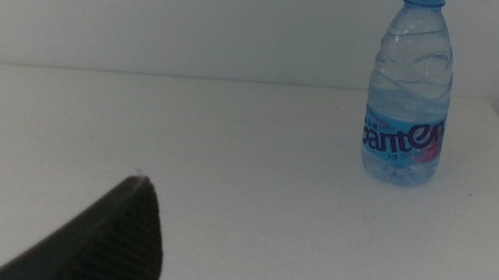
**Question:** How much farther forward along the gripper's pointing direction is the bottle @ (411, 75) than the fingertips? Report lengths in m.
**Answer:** 0.311 metres

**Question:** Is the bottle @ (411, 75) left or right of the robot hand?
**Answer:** Right

